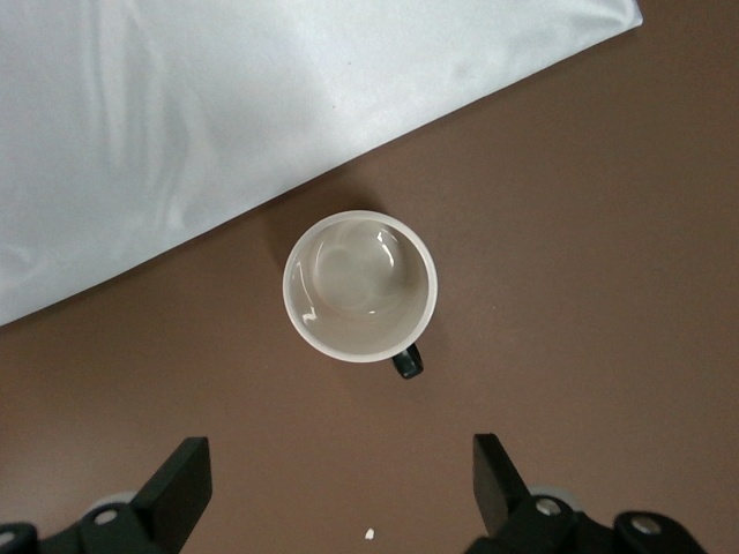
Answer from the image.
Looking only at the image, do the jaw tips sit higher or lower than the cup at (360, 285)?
In the image, the jaw tips appear lower than the cup at (360, 285).
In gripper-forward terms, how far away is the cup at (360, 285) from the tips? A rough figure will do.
It's 0.20 metres.
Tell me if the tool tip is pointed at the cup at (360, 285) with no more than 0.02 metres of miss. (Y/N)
N
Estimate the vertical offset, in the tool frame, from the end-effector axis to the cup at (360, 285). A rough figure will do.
Move the gripper 0.03 metres up.
